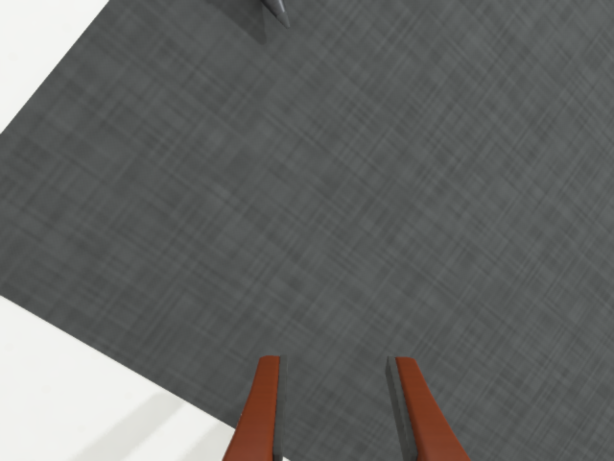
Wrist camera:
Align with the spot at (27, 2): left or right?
Left
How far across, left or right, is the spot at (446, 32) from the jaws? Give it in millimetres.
Right 45 millimetres
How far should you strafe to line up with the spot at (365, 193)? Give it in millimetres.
Right 13 millimetres
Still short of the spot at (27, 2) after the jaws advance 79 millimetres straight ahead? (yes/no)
No
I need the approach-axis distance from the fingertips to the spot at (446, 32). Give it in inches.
3 inches
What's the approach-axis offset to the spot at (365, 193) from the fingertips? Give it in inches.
2 inches
